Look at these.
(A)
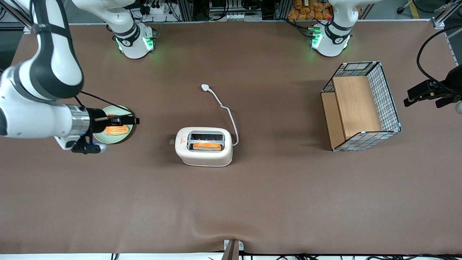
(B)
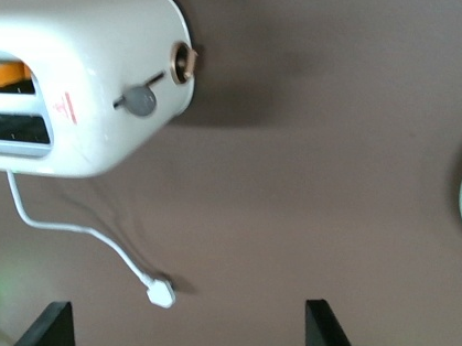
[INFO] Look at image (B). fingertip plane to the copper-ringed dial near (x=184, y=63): 25 cm
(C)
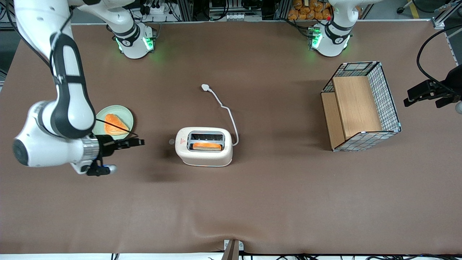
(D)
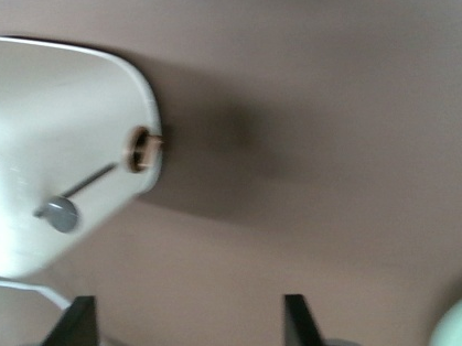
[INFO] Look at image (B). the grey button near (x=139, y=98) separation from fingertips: 18 cm
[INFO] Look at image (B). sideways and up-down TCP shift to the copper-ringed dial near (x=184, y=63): Left by 2 cm, then up by 11 cm
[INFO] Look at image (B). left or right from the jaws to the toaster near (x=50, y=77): Left
